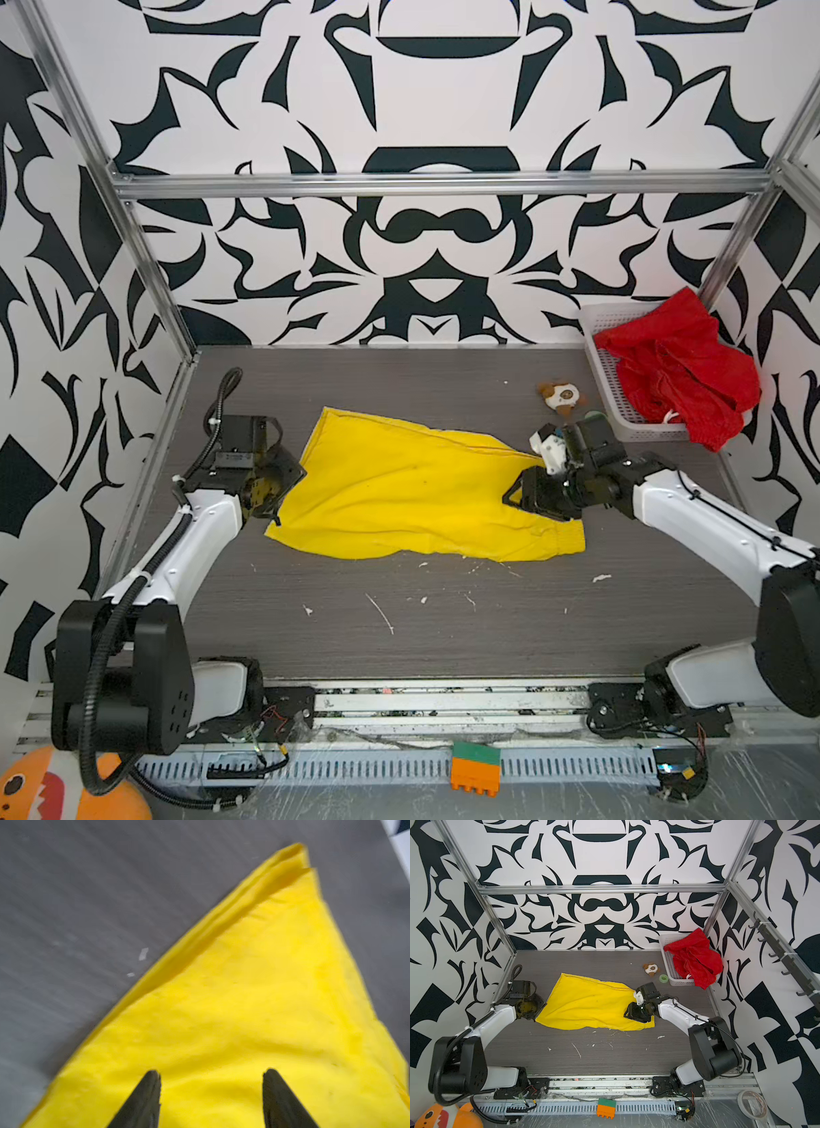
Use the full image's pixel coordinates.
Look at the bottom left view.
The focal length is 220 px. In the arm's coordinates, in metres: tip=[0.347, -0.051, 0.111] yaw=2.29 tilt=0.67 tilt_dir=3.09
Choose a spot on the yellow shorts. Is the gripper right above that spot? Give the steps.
Yellow shorts: at (261, 1007)
Going straight down, the gripper lands at: (148, 1025)
Gap right in the image ≈ 0.114 m
Gap up in the image ≈ 0.003 m
Image right, in the arm's axes = (cos(yaw), sin(yaw)) = (cos(2.29), sin(2.29)) = (-0.659, 0.752)
Image up, in the arm's axes = (-sin(yaw), cos(yaw)) = (-0.752, -0.659)
Move = gap right × image right + gap up × image up = 0.114 × (-0.659, 0.752) + 0.003 × (-0.752, -0.659) = (-0.077, 0.084) m
Goal = tip + move = (0.347, -0.051) + (-0.077, 0.084) = (0.270, 0.033) m
Distance to move = √((-0.077)² + 0.084²) = 0.114 m
Lined up (within 0.02 m)? 0.114 ≥ 0.02, so no
